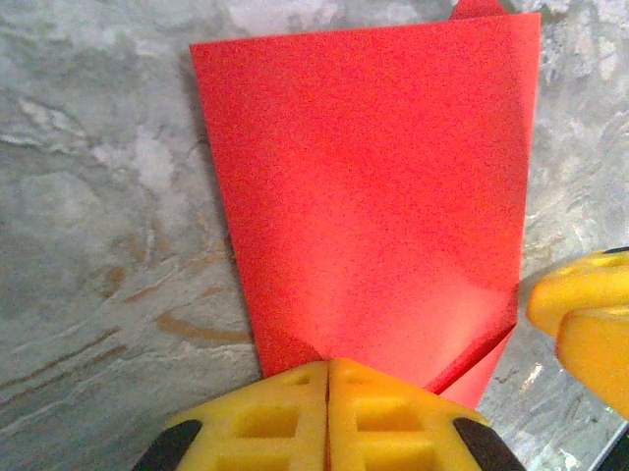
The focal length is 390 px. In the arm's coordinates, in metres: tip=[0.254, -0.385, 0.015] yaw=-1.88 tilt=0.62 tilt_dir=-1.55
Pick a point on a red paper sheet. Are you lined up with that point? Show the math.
Red paper sheet: pixel (370, 147)
Where the gripper would land if it went straight down: (324, 380)
Gap right in the picture ≈ 0.011 m
Gap up in the picture ≈ 0.055 m
Picture right, in the arm's axes = (cos(yaw), sin(yaw)) = (cos(-1.88), sin(-1.88)) = (-0.304, -0.953)
Picture up, in the arm's axes = (-sin(yaw), cos(yaw)) = (0.953, -0.304)
Move = gap right × picture right + gap up × picture up = 0.011 × (-0.304, -0.953) + 0.055 × (0.953, -0.304) = (0.049, -0.027) m
Goal = tip + move = (0.254, -0.385) + (0.049, -0.027) = (0.303, -0.412) m
Length of the move = √(0.049² + (-0.027)²) = 0.056 m
Lined up (within 0.02 m)? 0.056 ≥ 0.02, so no
